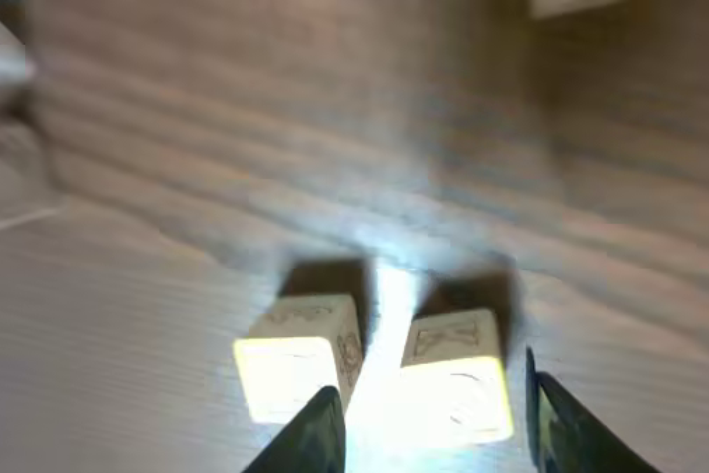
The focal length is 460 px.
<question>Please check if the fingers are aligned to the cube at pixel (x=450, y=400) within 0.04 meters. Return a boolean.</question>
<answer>True</answer>
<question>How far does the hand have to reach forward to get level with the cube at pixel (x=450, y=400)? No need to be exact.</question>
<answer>3 centimeters</answer>
